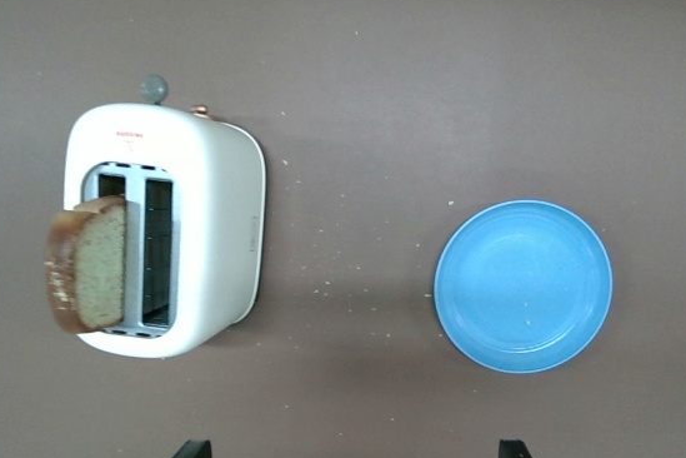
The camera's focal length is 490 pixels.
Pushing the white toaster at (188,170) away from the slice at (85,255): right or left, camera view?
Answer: Right
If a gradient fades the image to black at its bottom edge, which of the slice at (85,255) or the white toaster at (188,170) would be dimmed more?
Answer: The slice
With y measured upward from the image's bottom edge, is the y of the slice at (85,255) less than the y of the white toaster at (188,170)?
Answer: Yes
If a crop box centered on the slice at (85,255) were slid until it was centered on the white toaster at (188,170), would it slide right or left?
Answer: Right
